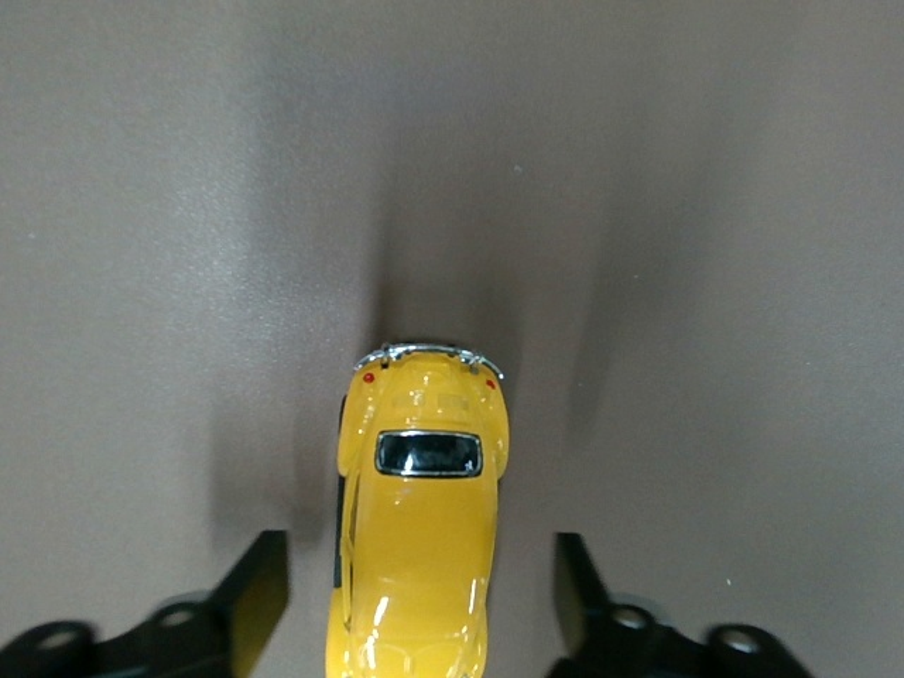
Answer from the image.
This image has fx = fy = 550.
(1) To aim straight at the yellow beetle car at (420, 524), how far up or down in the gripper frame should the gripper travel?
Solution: 2.5 cm up
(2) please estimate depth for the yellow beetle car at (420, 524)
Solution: Around 12.5 cm
